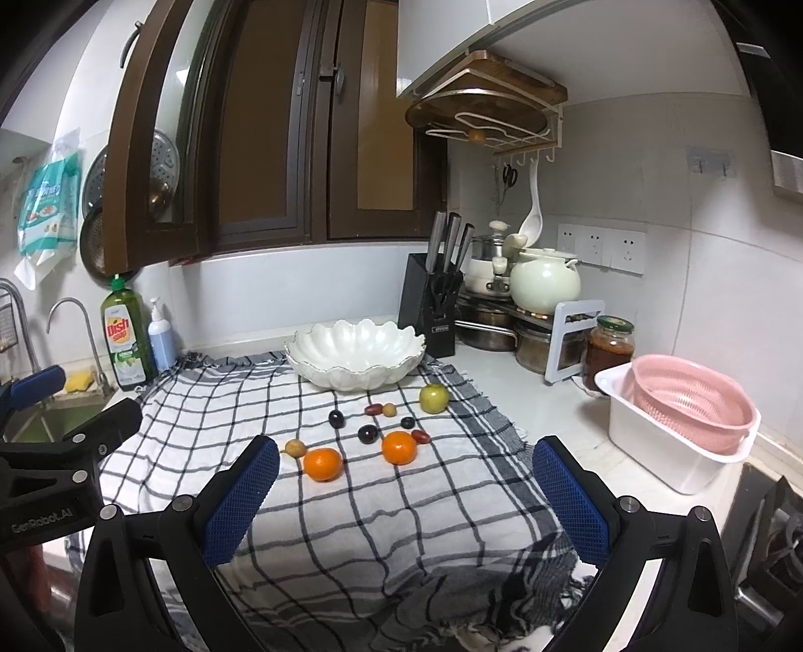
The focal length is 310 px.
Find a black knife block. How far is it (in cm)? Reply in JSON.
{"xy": [430, 315], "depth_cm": 67.9}
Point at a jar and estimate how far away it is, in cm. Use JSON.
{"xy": [612, 345], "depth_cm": 49.4}
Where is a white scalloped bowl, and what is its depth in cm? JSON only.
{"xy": [344, 356], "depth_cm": 69.1}
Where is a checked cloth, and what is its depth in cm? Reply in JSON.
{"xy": [383, 557], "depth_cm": 25.8}
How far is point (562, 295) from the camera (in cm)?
54.7
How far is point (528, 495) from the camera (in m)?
0.313
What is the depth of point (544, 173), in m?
0.677
